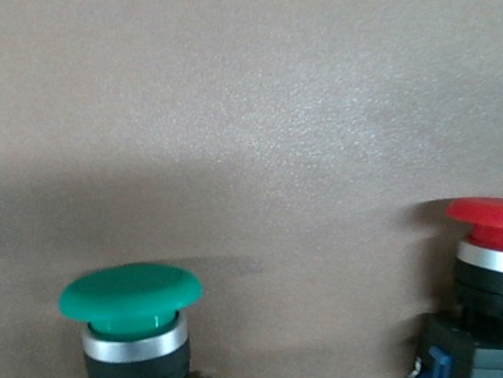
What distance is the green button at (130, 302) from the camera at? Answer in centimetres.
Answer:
12 centimetres
